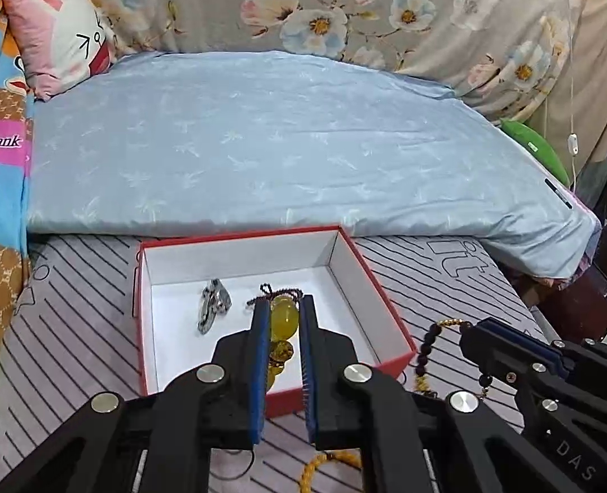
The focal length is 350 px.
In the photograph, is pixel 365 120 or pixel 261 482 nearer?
pixel 261 482

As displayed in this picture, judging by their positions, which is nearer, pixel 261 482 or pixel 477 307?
pixel 261 482

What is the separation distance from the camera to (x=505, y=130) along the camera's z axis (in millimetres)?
1044

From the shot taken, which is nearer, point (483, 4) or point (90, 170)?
point (90, 170)

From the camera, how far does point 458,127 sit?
36.35 inches

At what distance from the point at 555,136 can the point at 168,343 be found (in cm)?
144.7

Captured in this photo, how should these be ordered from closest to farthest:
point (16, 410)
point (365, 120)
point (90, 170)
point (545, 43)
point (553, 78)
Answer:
1. point (16, 410)
2. point (90, 170)
3. point (365, 120)
4. point (545, 43)
5. point (553, 78)

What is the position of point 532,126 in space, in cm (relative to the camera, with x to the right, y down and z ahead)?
(90.7, -44.3, 108.4)

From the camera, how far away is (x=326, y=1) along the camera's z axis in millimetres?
885

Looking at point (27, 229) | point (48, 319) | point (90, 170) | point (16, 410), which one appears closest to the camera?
point (16, 410)

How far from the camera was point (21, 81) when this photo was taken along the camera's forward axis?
47.7cm

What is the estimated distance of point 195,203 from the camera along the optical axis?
0.433 meters

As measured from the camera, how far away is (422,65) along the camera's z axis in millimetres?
1072

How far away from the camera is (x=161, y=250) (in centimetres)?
34.2

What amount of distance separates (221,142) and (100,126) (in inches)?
9.68

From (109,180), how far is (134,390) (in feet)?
0.996

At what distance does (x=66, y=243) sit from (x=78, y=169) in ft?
0.434

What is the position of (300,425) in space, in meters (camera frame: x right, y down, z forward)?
(0.000, 0.161, 0.283)

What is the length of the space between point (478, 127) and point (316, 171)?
75.7cm

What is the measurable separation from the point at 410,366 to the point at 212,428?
322 millimetres

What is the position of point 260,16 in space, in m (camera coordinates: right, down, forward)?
(-0.125, -0.713, 0.900)

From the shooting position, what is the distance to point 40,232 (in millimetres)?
361

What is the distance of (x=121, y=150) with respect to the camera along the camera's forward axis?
19.38 inches
